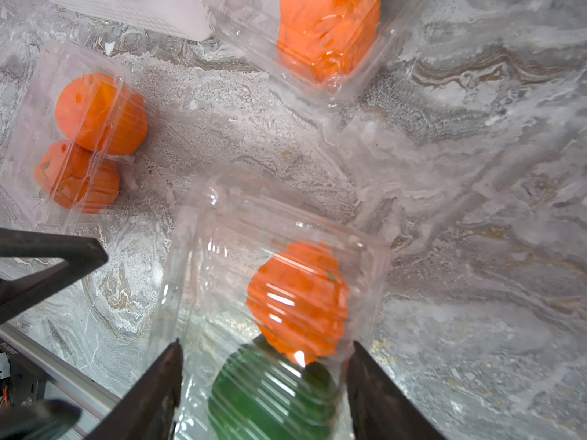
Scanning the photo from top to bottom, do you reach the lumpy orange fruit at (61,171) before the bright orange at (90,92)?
No.
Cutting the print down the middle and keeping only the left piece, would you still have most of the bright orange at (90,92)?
Yes.
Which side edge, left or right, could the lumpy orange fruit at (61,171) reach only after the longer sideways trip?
Right.
